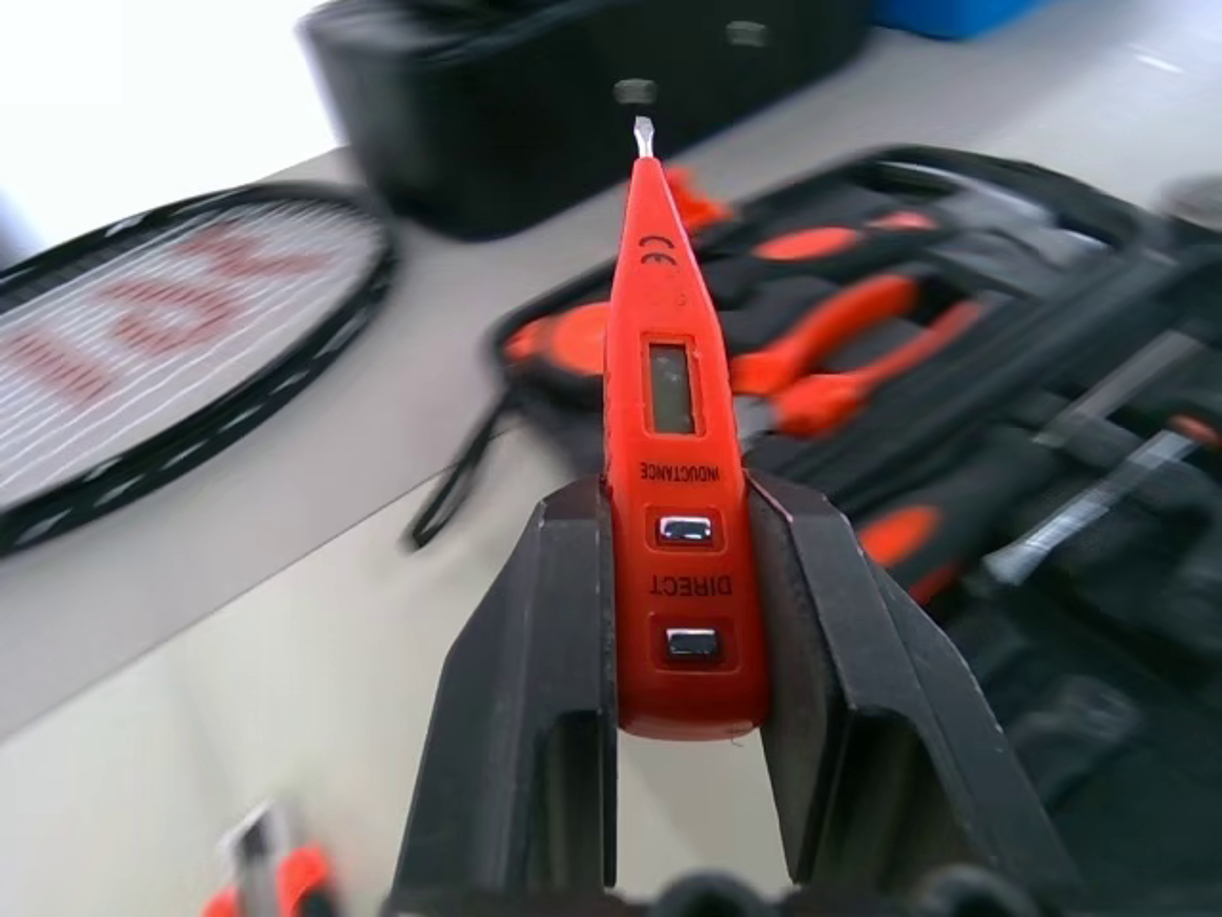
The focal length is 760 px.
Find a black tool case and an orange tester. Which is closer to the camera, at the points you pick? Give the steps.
Black tool case: pixel (440, 90), depth ≈ 36.5 cm
Orange tester: pixel (690, 629), depth ≈ 7.9 cm
Comparison: 7.9 < 36.5
Closer: orange tester
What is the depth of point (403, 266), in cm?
41.0
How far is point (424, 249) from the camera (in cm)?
42.2
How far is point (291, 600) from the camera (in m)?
0.249
